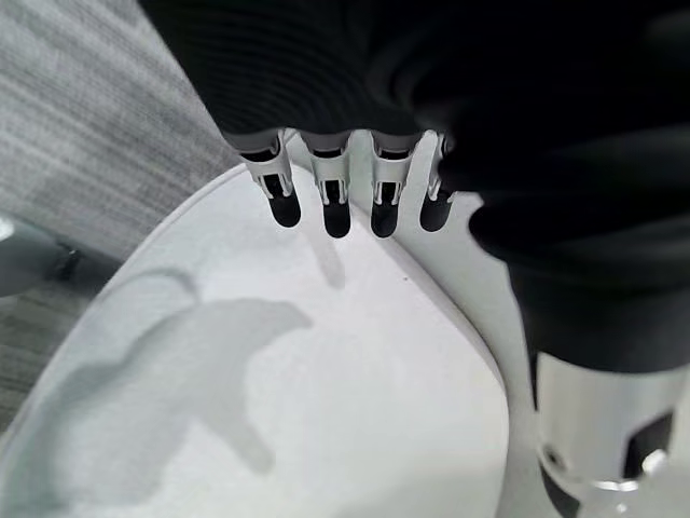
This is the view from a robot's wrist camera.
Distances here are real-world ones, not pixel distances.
Question: What's the as-the-crow-flies distance from the point at (638, 389) to the point at (431, 487)?
Answer: about 15.1 in

Question: Judging from the image, how far is the point at (533, 192) from the point at (551, 462)?
Answer: about 2.8 in

Question: Now find how far the point at (458, 482) is from the point at (242, 132).
Answer: about 17.3 in

Question: How far back from the lens is the point at (551, 462)?
Answer: about 3.5 in

Question: For this image, is the camera closer to the point at (92, 163) or not, when compared with the point at (242, 132)?
Answer: no

